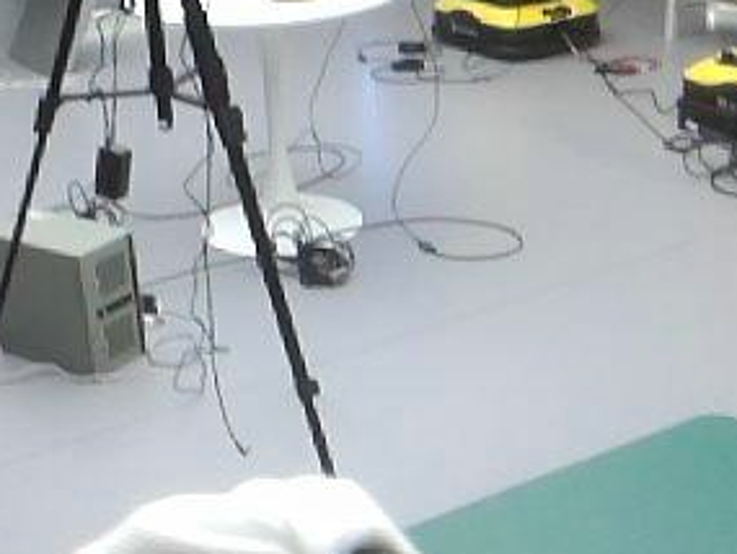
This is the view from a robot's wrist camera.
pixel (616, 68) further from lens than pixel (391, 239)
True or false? true
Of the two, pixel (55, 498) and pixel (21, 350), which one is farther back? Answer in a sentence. Of the two, pixel (55, 498) and pixel (21, 350), the farther is pixel (21, 350).
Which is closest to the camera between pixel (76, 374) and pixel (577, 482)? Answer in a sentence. For pixel (76, 374) versus pixel (577, 482), closer to the camera is pixel (577, 482).
